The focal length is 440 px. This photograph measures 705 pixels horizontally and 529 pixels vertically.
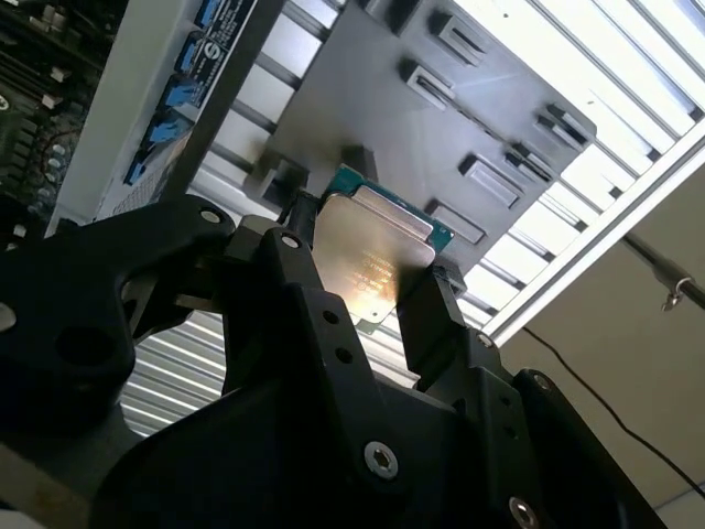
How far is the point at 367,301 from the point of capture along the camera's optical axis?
0.484 feet

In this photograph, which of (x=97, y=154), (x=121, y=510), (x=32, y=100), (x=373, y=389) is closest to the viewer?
(x=121, y=510)

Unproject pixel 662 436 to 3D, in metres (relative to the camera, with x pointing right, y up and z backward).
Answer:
(1.342, -0.749, -1.861)

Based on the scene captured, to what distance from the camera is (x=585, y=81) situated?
0.338 metres

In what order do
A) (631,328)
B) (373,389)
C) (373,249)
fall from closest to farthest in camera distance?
1. (373,389)
2. (373,249)
3. (631,328)

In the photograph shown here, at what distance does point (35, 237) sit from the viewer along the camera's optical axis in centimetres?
35.8

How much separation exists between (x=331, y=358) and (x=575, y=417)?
67mm

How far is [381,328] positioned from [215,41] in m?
0.303

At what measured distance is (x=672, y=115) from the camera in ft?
1.157

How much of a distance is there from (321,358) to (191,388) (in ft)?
1.561

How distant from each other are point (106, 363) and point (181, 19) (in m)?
0.141

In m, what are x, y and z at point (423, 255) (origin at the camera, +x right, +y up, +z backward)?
(0.023, 0.003, -0.139)

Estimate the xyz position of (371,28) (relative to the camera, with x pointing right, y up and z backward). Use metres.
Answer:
(0.014, 0.167, -0.307)

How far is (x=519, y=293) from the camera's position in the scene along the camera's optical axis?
1.449 ft

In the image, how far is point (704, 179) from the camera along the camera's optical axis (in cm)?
127.2

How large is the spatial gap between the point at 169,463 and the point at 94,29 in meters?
0.284

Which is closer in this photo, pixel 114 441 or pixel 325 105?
pixel 114 441

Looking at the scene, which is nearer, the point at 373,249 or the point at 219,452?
the point at 219,452

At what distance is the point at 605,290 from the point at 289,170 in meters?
1.406

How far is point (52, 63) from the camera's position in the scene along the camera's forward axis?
0.287 metres

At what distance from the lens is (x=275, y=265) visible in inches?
3.79

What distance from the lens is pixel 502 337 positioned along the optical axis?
0.471 metres

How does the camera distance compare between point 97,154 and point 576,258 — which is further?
point 576,258
